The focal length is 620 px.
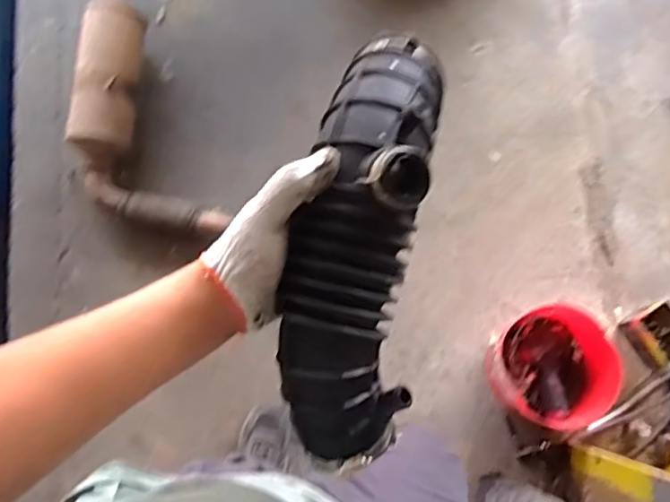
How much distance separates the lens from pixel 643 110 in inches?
66.04

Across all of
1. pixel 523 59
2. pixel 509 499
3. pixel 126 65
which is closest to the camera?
pixel 509 499

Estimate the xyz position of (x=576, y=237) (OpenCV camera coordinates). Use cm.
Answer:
(62.6, -3.6, 159.8)

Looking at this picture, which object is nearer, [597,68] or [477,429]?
[477,429]

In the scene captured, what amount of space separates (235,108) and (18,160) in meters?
0.58

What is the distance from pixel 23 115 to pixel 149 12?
44.1 cm

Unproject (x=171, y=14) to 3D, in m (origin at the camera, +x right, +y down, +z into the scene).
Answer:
(-0.443, -0.643, 1.720)

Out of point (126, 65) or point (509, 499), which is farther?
point (126, 65)

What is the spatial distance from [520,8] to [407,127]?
1479 millimetres

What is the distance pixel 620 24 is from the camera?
1.71 m

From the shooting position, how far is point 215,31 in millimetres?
1744

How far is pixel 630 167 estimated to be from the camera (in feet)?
5.43

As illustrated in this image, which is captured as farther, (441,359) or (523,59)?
(523,59)

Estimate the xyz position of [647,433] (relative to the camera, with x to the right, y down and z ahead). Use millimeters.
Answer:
(747, 437, 1466)

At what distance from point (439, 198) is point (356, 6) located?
605 millimetres

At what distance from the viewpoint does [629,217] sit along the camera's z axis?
1595 millimetres

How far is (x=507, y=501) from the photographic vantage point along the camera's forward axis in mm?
1385

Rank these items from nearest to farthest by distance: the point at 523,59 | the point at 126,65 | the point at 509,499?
the point at 509,499
the point at 126,65
the point at 523,59

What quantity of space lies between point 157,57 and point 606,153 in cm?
124.4

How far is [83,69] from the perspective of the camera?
1.53m

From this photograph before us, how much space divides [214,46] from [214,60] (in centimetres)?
4.1

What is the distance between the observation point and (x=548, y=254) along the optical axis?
1584 mm

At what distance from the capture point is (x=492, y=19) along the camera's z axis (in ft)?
5.66
